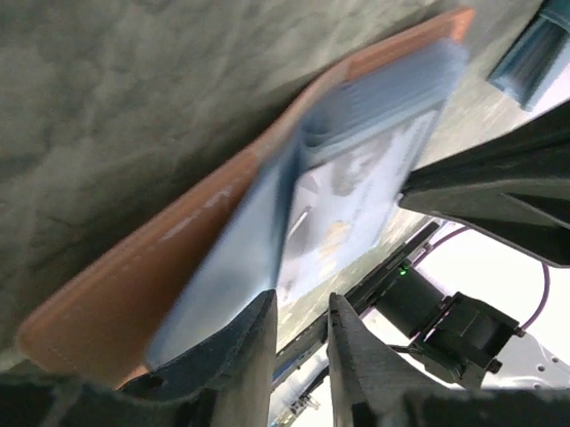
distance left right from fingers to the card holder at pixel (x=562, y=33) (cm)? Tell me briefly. 13.5 cm to the right, more or less.
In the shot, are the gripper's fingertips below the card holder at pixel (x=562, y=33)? Yes.
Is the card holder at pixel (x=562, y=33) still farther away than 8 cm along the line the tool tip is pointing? Yes
